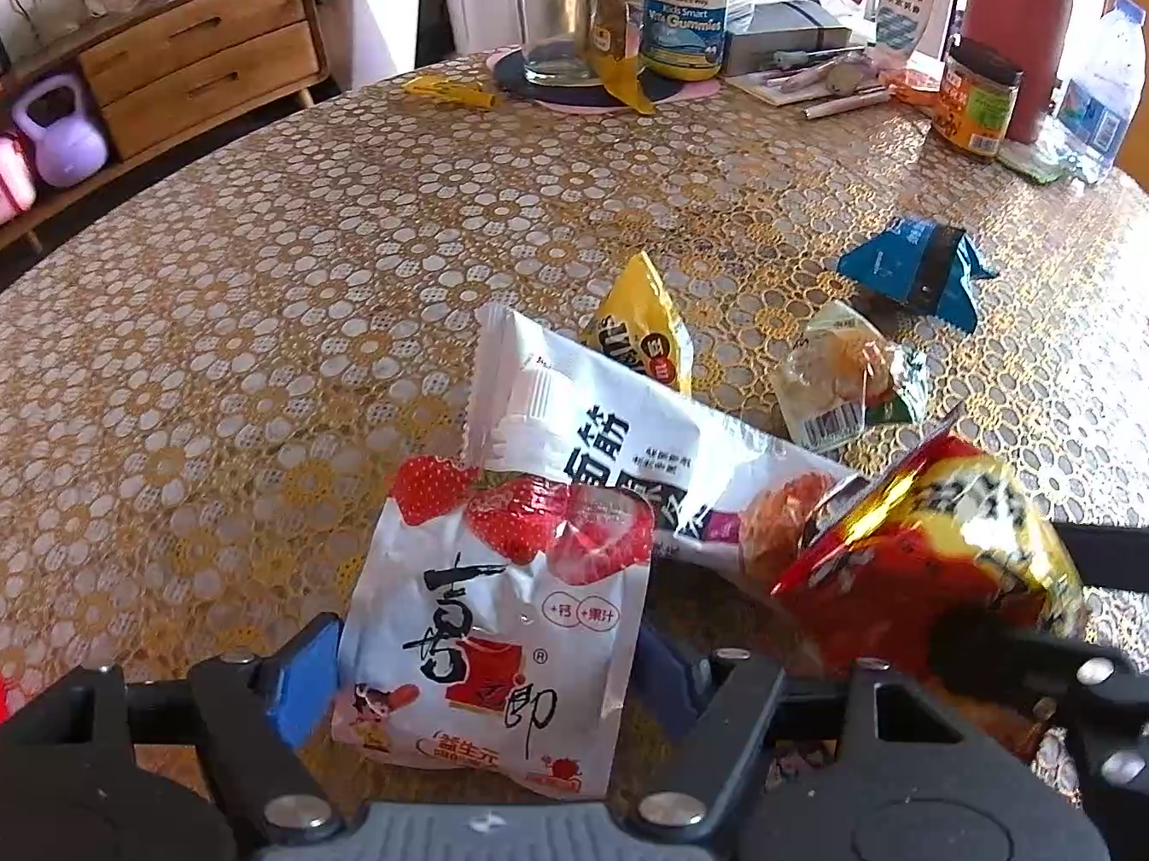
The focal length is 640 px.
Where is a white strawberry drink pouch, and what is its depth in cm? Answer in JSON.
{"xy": [499, 604], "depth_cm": 13.4}
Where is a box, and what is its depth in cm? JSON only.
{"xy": [789, 23], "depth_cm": 38.1}
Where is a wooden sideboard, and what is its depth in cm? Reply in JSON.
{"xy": [182, 65], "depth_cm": 105.6}
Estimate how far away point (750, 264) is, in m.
0.271
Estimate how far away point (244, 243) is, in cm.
31.6
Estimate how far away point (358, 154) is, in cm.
35.8
